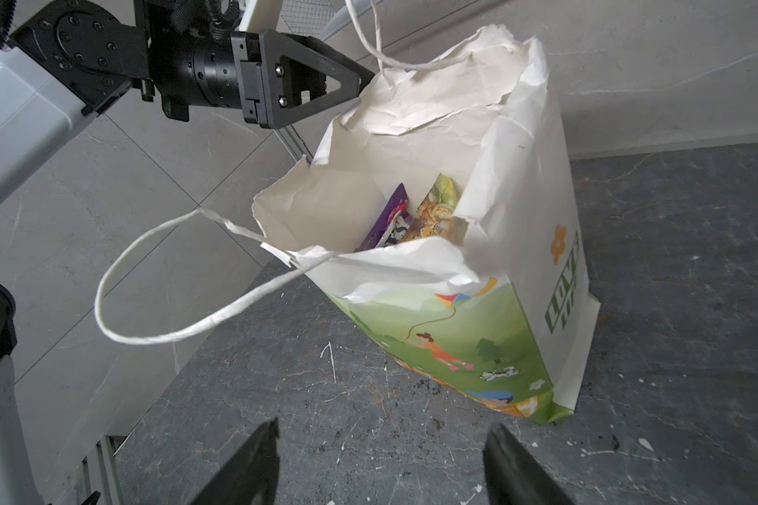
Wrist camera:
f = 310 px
Centering the tool tip on the pale yellow packet seen at (437,210) calls for a sideways translation of 6 cm to the right.
The purple packet seen at (390,221) lies ahead of the gripper tips, along the gripper axis, by 24 cm.
Ignoring sideways offset, the pale yellow packet seen at (437,210) is ahead of the fingertips along the tool axis by 23 cm.
